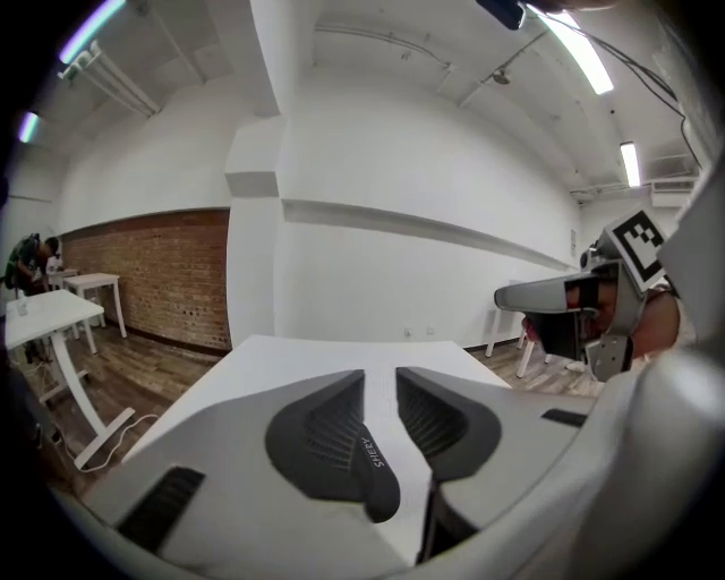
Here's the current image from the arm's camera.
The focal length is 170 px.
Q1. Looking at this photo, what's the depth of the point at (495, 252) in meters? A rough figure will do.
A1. Estimated at 1.60 m.

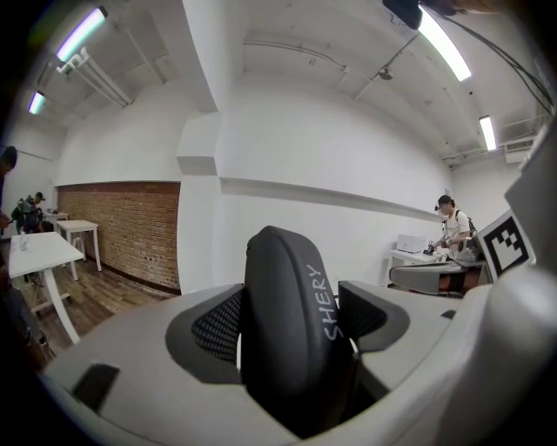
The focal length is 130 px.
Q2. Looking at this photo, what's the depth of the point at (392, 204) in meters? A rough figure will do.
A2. Estimated at 1.49 m.

